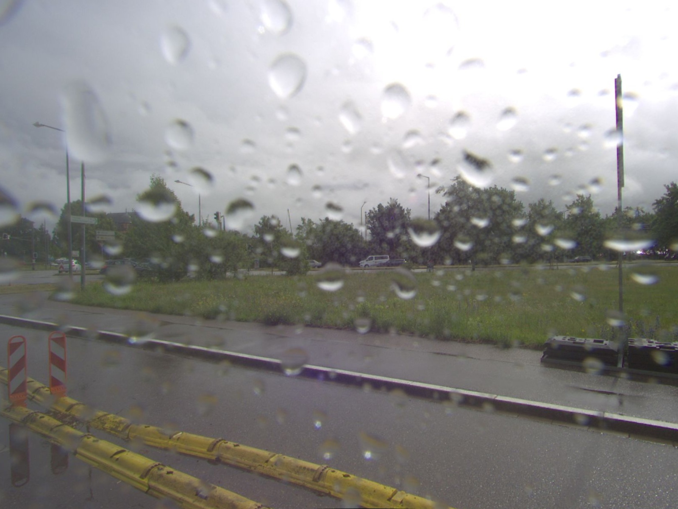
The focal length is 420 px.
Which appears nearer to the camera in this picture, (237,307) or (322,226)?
(237,307)

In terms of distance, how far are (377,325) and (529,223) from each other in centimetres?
7482

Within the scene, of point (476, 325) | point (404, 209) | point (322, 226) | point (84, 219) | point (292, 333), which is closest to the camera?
point (476, 325)

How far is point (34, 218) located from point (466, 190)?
36985 millimetres

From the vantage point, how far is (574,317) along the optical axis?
8856mm

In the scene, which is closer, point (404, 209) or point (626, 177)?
point (626, 177)

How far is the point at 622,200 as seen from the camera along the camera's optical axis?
5039 mm

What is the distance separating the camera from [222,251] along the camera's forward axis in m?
26.0

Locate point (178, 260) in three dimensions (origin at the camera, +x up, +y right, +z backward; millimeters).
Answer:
(-357, -9175, -24493)

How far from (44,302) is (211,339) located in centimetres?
1056

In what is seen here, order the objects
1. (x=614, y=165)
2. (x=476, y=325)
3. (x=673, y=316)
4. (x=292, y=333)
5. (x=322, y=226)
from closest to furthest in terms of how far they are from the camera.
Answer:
1. (x=614, y=165)
2. (x=476, y=325)
3. (x=292, y=333)
4. (x=673, y=316)
5. (x=322, y=226)

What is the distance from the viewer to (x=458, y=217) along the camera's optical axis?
4235 cm

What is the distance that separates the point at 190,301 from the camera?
11.9 meters

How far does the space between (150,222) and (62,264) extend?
85.0 feet

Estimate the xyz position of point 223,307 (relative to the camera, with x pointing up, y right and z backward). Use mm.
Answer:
(-1280, -2857, -10567)

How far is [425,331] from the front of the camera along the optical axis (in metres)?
7.45

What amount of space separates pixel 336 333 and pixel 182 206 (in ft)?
66.9

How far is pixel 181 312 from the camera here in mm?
11250

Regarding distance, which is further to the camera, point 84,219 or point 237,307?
point 84,219

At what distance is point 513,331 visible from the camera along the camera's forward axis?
6778 mm

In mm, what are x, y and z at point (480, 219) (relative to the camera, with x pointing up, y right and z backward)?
(3363, 14394, -41632)

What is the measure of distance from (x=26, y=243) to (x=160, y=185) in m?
7.27

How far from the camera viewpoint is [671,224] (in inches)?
1966
